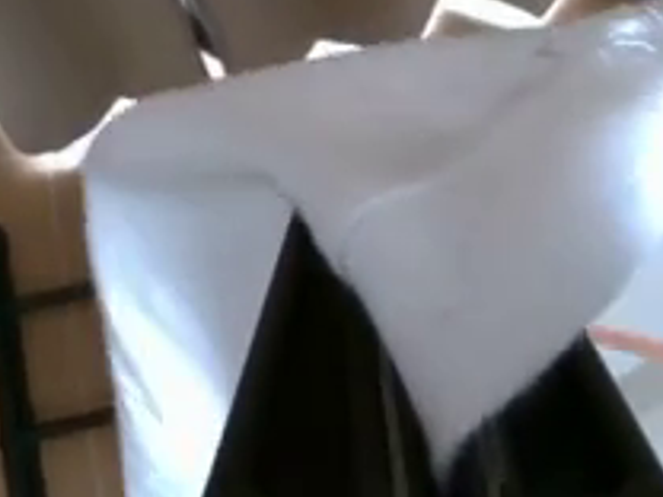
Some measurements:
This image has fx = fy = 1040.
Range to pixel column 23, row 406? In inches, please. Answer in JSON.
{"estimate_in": 48.8}
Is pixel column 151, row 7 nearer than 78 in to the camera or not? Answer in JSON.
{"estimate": true}
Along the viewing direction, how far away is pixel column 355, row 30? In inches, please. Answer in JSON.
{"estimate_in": 48.0}
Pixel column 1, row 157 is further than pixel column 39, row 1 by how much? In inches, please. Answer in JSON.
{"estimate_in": 13.9}
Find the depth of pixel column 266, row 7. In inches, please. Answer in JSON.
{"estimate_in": 43.2}
